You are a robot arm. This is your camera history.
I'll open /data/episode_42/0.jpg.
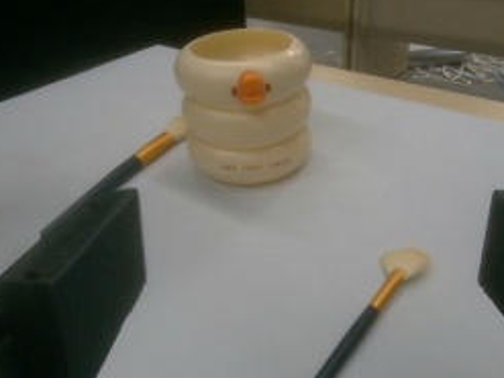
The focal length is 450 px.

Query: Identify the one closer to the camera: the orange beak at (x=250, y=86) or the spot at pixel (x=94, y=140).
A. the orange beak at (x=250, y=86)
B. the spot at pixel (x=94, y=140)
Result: A
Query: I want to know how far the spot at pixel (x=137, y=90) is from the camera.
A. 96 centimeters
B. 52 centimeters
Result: B
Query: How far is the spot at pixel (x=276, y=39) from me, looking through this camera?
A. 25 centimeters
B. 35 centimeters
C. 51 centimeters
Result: B
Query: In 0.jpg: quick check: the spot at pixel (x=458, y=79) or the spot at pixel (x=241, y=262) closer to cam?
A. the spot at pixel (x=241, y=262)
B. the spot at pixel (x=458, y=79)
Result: A
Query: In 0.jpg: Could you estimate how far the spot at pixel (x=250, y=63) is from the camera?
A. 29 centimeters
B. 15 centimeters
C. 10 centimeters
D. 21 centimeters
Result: A
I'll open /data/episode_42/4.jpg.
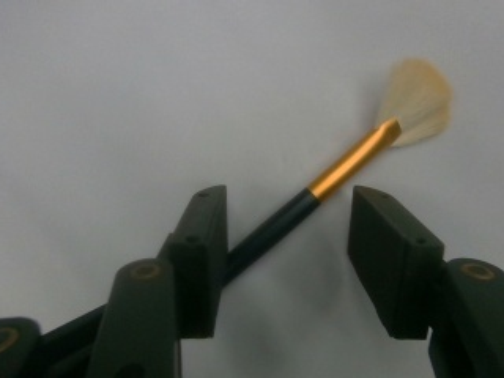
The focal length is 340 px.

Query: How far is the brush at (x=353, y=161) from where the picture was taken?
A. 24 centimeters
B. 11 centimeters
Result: B
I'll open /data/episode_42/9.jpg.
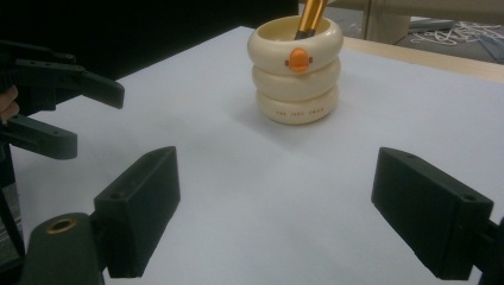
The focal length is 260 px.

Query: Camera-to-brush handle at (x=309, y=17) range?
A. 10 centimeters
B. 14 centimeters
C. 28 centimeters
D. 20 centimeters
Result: C
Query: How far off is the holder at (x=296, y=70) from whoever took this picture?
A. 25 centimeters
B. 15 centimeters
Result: A
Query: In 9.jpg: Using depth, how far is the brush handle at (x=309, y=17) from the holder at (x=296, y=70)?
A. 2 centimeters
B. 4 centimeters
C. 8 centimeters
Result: C
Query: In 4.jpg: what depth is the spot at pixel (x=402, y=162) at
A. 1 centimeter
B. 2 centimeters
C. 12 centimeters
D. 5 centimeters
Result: C
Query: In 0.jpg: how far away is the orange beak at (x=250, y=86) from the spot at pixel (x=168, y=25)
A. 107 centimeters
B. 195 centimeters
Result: A
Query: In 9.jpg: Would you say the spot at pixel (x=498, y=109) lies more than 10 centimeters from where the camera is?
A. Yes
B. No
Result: A
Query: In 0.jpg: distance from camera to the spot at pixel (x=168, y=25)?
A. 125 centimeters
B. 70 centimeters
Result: A
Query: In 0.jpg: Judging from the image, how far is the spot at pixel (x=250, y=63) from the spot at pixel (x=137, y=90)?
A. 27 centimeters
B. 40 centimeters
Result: A
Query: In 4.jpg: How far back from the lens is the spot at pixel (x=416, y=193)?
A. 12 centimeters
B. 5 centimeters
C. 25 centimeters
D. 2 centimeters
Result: A
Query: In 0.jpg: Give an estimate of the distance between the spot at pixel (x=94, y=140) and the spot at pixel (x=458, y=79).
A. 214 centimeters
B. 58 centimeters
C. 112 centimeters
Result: A
